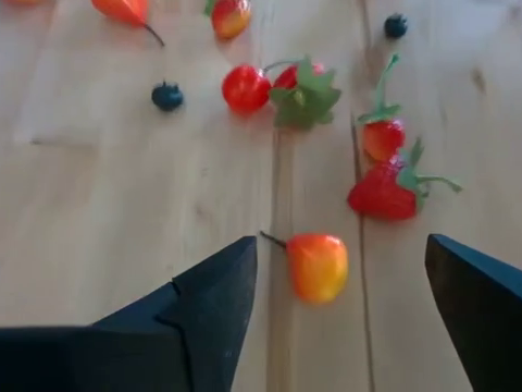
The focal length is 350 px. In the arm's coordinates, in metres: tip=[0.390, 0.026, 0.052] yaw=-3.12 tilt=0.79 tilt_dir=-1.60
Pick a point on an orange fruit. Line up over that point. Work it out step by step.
Orange fruit: pixel (318, 267)
Spot straight below the gripper: (335, 279)
Gap right in the image ≈ -0.007 m
Gap up in the image ≈ 0.005 m
Image right, in the arm's axes = (cos(yaw), sin(yaw)) = (cos(-3.12), sin(-3.12)) = (-1.000, -0.022)
Image up, in the arm's axes = (-sin(yaw), cos(yaw)) = (0.022, -1.000)
Move = gap right × image right + gap up × image up = -0.007 × (-1.000, -0.022) + 0.005 × (0.022, -1.000) = (0.007, -0.005) m
New position = tip + move = (0.390, 0.026) + (0.007, -0.005) = (0.397, 0.021) m
Length of the move = √(0.007² + (-0.005)²) = 0.009 m
Lined up already (within 0.02 m)? 0.009 < 0.02, so yes
